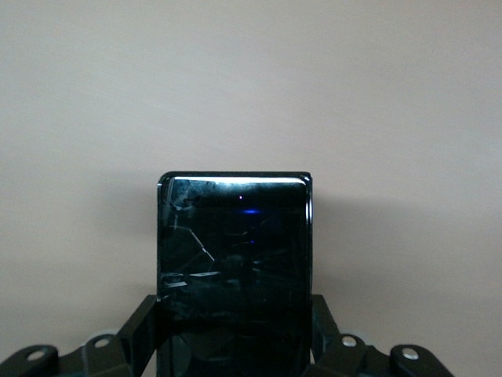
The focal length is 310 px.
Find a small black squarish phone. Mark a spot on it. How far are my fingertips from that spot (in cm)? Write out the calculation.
Where the fingertips would meet: pixel (234, 307), depth ≈ 16.4 cm
Small black squarish phone: pixel (234, 232), depth ≈ 13.0 cm
Ahead = object depth - fingertip depth = 13.0 - 16.4 = -3.4 cm
Right of the fingertips ≈ 0.2 cm
Down from the fingertips ≈ -4.5 cm
Straight-line distance = √(ahead² + right² + down²) = √((-3.4)² + 0.2² + (-4.5)²) = 5.6 cm
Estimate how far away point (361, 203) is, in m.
0.20
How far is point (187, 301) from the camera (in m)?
0.13
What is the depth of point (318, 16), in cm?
19.0
